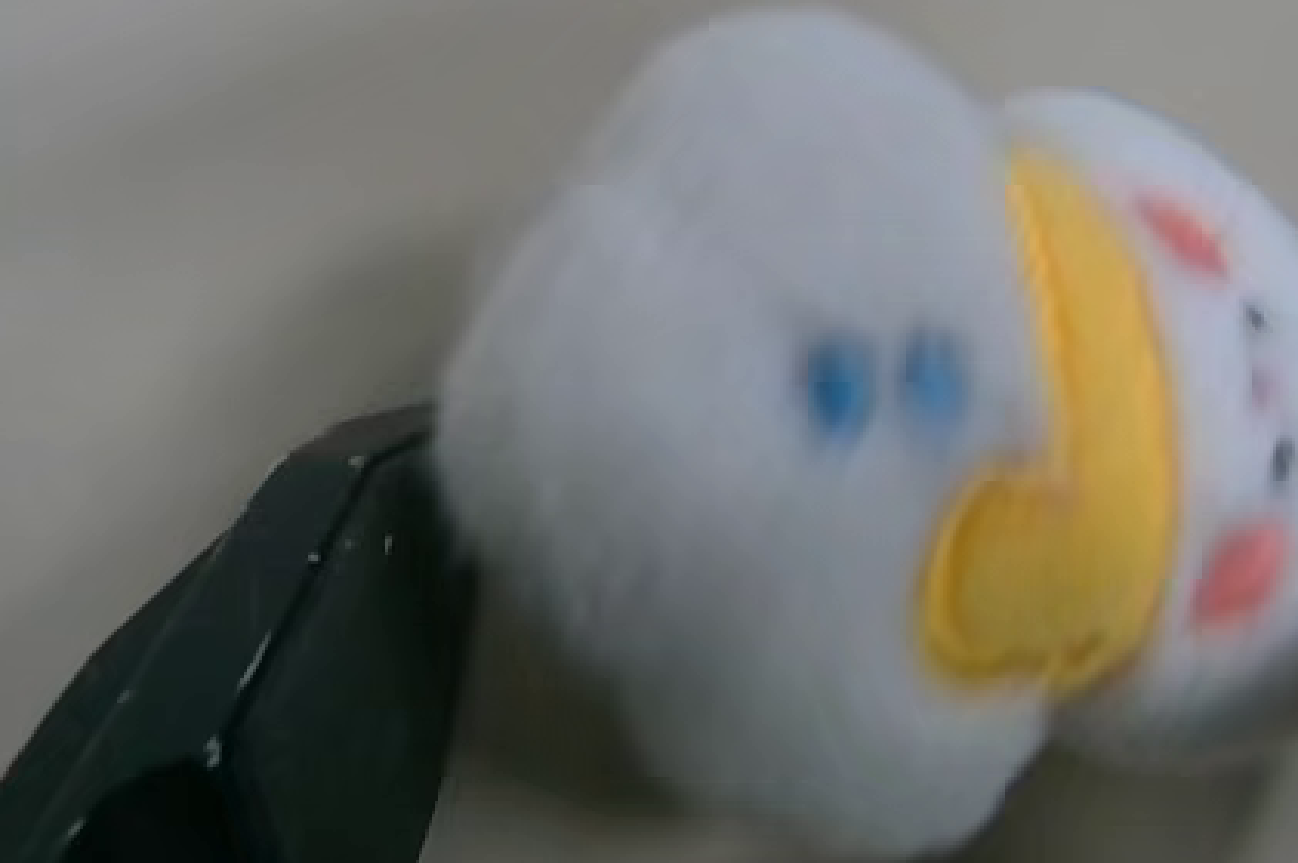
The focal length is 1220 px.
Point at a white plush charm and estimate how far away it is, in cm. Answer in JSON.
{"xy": [907, 426], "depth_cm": 7.0}
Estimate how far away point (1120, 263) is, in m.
0.081
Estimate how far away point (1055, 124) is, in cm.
9.2
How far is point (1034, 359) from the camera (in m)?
0.074
